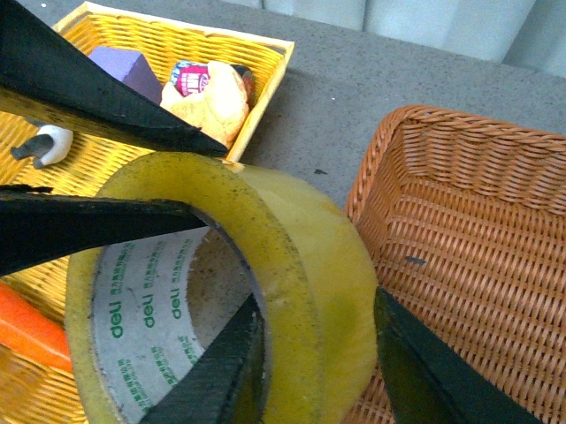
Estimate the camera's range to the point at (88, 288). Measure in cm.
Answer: Approximately 12.8cm.
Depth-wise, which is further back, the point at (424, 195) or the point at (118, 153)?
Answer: The point at (118, 153).
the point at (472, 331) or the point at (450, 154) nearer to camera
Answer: The point at (472, 331).
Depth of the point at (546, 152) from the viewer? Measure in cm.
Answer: Approximately 27.3cm.
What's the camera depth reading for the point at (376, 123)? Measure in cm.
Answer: Approximately 37.4cm.
